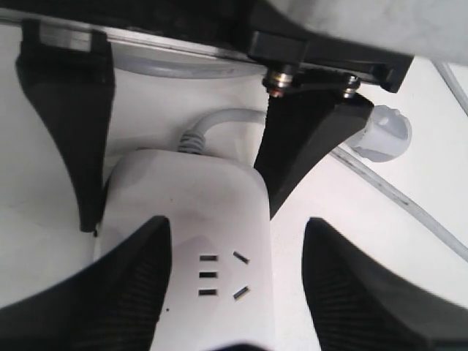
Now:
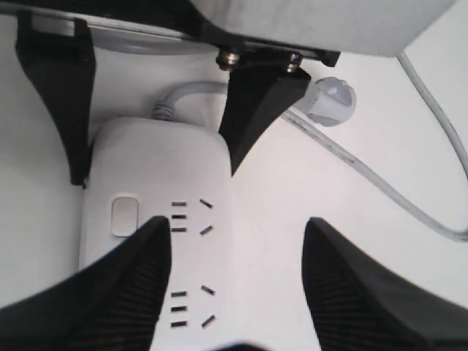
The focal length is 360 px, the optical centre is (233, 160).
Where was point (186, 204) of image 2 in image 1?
[217, 258]
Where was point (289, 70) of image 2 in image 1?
[346, 95]
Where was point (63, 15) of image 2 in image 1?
[78, 26]
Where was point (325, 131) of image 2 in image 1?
[374, 167]
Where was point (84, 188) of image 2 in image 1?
[95, 235]
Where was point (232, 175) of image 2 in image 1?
[270, 219]
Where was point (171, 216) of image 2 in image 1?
[198, 274]
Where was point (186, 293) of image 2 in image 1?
out of view
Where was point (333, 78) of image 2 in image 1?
[384, 107]
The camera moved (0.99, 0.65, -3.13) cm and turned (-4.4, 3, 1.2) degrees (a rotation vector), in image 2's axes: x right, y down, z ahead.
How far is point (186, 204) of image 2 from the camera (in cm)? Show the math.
In image 1: (217, 258)
Lens distortion: small
Without the rotation = (217, 258) rotated by (4.4, -3, -1.2) degrees = (200, 230)
Parallax in y = 230 - 204 = 26 px
Pixels from centre = 230 - 160 = 70 px
Depth = (focal length * move down - pixels from centre * move ahead) / parallax = (360 * 0.65 - 70 * (-3.13)) / 26 = (234 - (-219.1)) / 26 = 453.1 / 26 = 17.4 cm
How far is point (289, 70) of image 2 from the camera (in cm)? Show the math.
In image 1: (346, 95)
Lens distortion: small
Without the rotation = (346, 95) rotated by (4.4, -3, -1.2) degrees = (326, 65)
Parallax in x = 326 - 289 = 37 px
Pixels from centre = 326 - 233 = 93 px
Depth = (focal length * move right - pixels from centre * move ahead) / parallax = (360 * 0.99 - 93 * (-3.13)) / 37 = (356.4 - (-291.09)) / 37 = 647.49 / 37 = 17.5 cm
